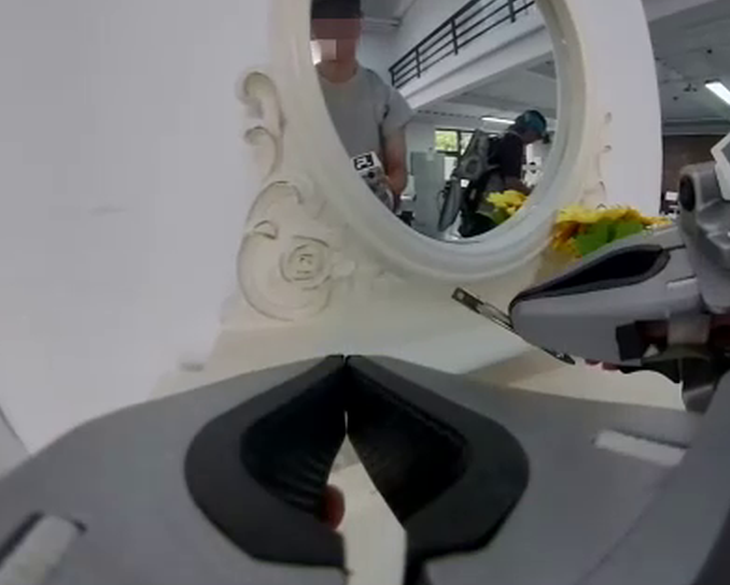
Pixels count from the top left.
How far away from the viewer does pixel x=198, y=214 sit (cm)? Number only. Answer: 34.5
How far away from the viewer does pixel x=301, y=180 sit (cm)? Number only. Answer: 29.4
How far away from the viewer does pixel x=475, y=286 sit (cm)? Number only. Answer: 41.8
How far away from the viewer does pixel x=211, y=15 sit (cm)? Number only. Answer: 20.1
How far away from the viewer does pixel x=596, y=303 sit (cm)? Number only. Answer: 11.8
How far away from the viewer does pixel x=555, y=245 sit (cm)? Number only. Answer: 40.7
